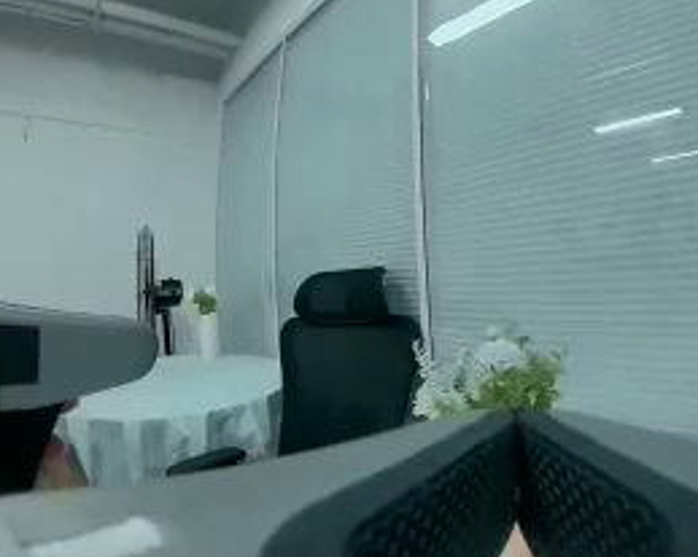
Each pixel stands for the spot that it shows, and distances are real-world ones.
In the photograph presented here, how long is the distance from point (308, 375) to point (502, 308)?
68.7cm

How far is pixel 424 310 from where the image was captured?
3.844ft

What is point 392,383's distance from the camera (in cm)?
117.0

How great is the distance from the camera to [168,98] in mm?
2982

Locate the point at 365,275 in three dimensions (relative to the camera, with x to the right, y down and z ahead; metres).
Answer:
(0.048, -0.008, 1.299)

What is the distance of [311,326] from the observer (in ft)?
4.57

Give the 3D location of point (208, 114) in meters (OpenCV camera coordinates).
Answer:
(-1.113, -1.182, 3.080)

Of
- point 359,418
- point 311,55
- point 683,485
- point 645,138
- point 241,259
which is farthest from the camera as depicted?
point 241,259

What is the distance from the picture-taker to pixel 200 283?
2997mm

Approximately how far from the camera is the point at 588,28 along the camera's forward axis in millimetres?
664

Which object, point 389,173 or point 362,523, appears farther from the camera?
point 389,173

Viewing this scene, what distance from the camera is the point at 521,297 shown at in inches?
34.82

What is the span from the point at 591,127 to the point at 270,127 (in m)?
1.81

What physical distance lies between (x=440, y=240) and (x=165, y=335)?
2.12 m

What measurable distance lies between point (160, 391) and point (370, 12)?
62.13 inches

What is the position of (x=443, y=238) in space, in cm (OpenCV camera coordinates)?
(25.0, -10.8, 109.5)

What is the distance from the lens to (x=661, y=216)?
0.58 metres

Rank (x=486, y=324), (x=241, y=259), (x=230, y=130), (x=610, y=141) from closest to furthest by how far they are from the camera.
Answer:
1. (x=610, y=141)
2. (x=486, y=324)
3. (x=241, y=259)
4. (x=230, y=130)

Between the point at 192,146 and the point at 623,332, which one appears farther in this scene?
the point at 192,146

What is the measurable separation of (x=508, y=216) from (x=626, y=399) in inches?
19.38

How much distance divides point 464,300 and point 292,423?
2.281 feet

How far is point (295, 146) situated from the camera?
189.9cm

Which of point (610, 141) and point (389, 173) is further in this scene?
point (389, 173)
